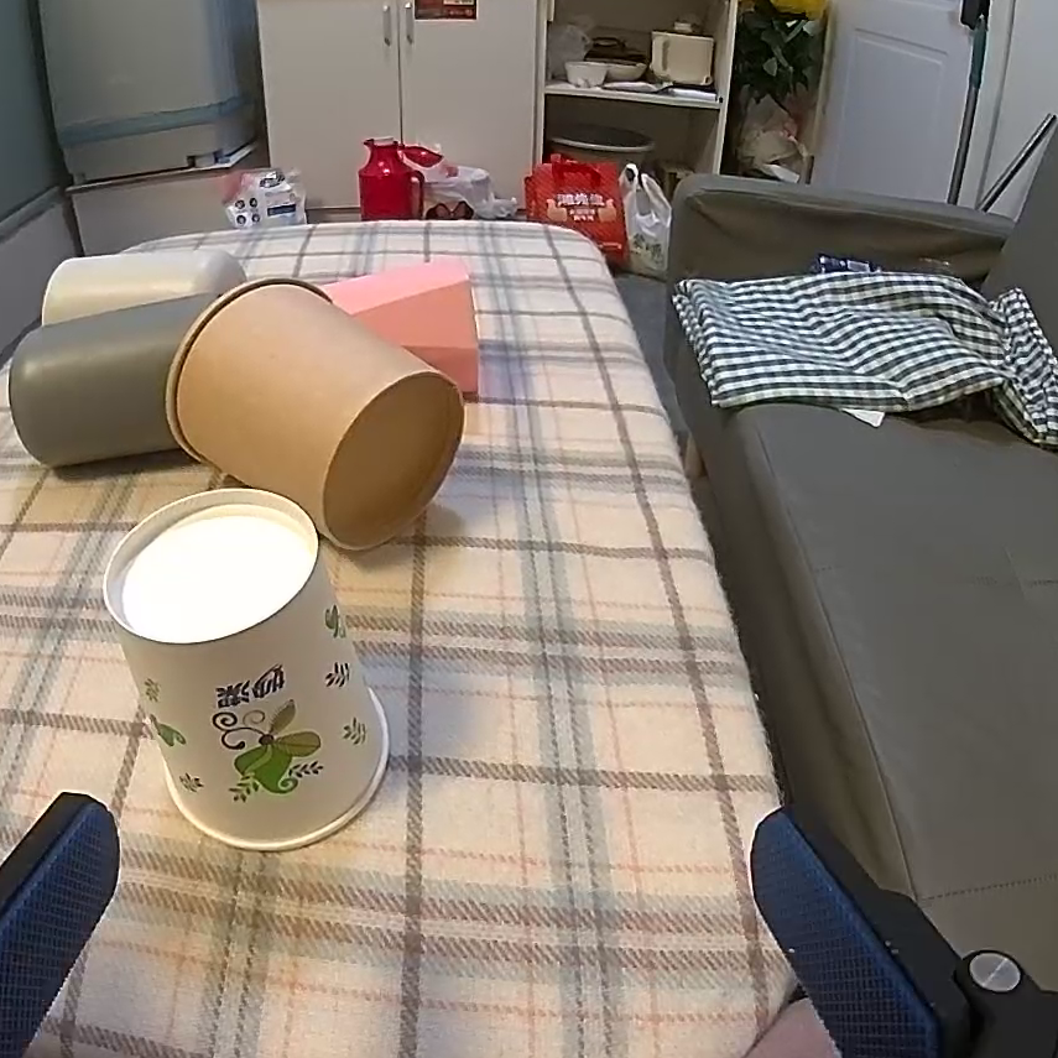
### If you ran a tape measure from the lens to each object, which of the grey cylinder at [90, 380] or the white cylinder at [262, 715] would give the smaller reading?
the white cylinder

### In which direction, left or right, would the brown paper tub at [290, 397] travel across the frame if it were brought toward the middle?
right

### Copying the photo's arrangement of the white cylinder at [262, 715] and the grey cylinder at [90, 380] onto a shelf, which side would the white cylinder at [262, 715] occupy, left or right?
right

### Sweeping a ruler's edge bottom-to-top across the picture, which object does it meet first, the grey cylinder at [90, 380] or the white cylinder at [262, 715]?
the white cylinder

